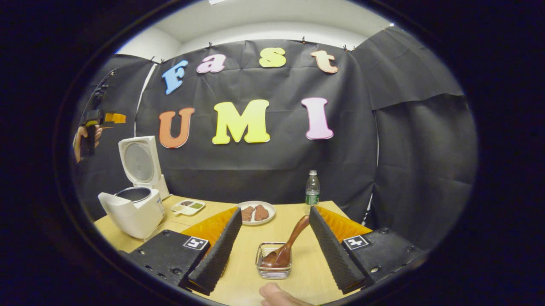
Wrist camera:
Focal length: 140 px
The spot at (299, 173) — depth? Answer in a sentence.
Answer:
The z-distance from the camera to the spot at (299, 173) is 798 millimetres.
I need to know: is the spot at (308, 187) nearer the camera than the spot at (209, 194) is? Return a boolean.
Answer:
True
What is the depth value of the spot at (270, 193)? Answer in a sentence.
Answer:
Looking through the camera, the spot at (270, 193) is about 798 millimetres away.
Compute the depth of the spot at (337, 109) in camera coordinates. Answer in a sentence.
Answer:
The scene depth at the spot at (337, 109) is 775 millimetres.
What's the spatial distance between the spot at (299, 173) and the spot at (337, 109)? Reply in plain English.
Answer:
Straight-line distance, the spot at (299, 173) to the spot at (337, 109): 540 millimetres.
